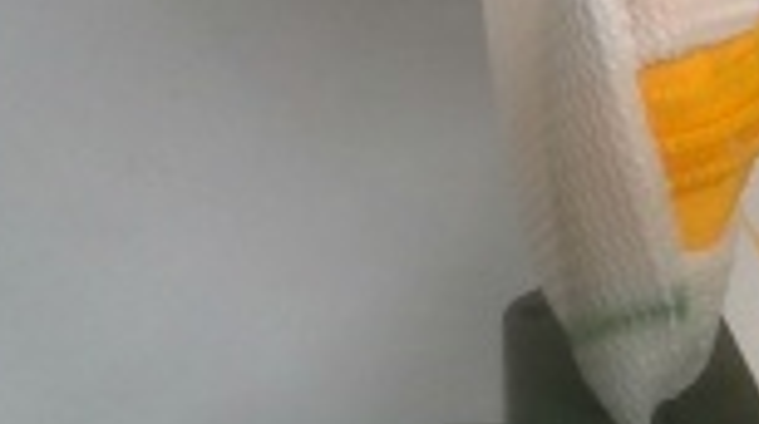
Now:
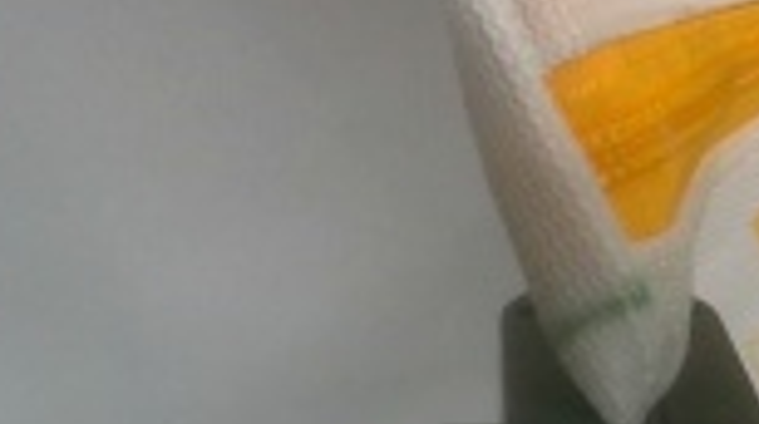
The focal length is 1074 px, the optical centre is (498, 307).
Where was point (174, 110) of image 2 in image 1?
[105, 169]
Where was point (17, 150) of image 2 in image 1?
out of view
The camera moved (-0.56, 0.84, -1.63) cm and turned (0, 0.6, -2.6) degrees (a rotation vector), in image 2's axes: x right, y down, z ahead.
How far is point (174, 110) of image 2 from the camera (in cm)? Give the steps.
Match in image 1: (105, 169)
Lens distortion: small
Without the rotation = (105, 169) rotated by (0, -0.6, 2.6) degrees = (99, 150)
Parallax in x = 99 - 174 = -75 px
Pixels from centre = 99 - 498 = -399 px
Depth = (focal length × move right - pixels from centre × move ahead) / parallax = (1074 × (-0.56) - (-399) × (-1.63)) / (-75) = (-601.44 - 650.37) / (-75) = -1251.81 / (-75) = 16.7 cm
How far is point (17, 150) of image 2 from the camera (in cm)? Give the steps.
Match in image 1: out of view, so can't triangulate
Estimated depth ≈ 15.1 cm
